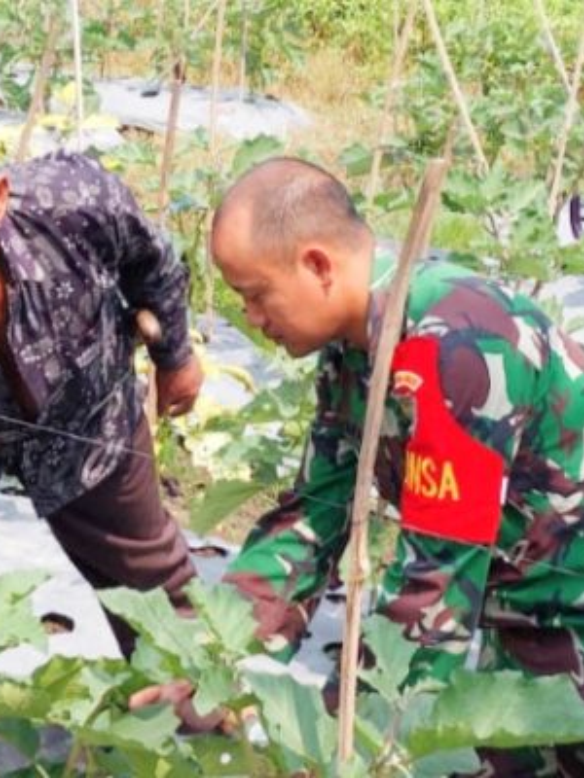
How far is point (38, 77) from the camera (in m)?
2.40
